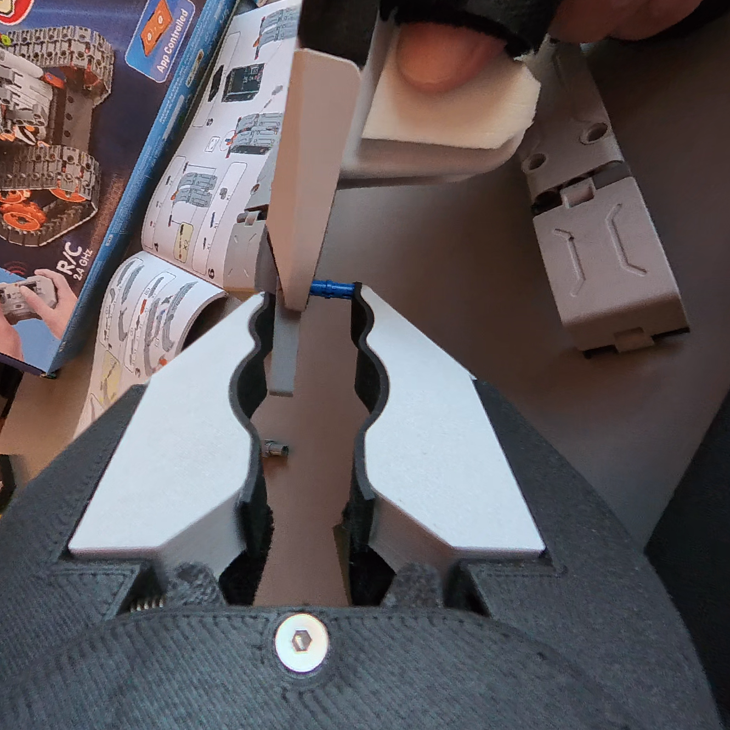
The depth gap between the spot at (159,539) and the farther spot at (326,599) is 109mm.
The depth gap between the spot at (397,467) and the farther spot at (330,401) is 109mm.
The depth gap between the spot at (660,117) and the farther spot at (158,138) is 149mm.
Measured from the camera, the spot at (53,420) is 357mm away.
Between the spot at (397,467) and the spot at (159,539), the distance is 39mm.
